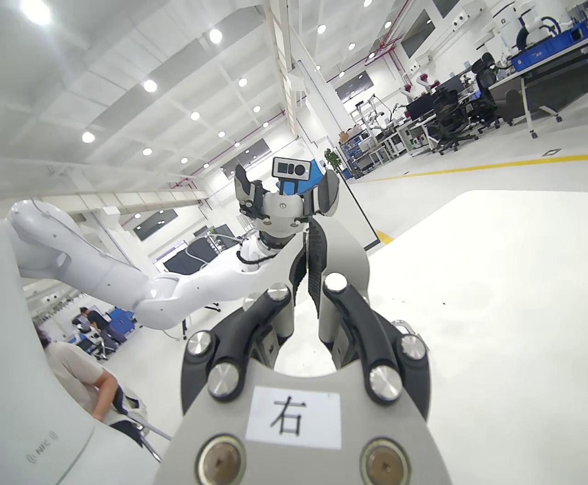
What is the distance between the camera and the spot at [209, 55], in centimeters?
321.1 cm
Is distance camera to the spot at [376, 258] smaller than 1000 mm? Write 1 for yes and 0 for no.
1
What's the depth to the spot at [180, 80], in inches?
129.6 in
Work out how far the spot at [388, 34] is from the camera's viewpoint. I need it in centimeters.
518.3 cm
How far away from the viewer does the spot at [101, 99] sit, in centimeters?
272.6 cm
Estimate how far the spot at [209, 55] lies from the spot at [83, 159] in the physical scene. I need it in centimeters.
268.3 cm
